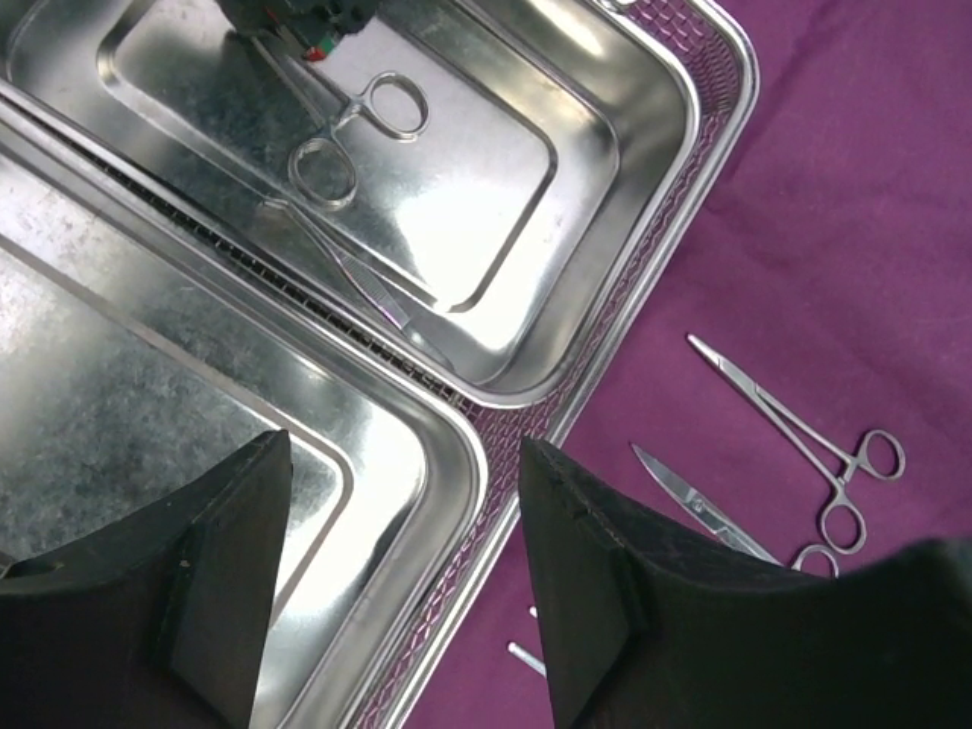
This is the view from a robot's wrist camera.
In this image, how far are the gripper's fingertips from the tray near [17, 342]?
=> 16.2cm
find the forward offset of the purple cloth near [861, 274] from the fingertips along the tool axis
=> 17.1cm
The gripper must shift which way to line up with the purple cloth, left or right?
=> right
